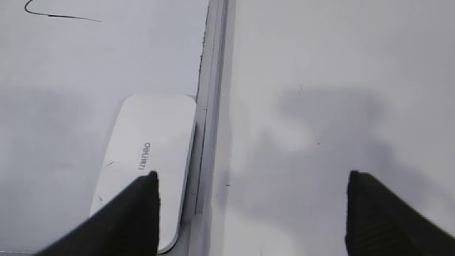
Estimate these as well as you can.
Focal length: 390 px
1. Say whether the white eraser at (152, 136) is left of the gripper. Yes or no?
yes
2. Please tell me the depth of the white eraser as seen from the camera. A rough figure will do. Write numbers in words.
thirty centimetres
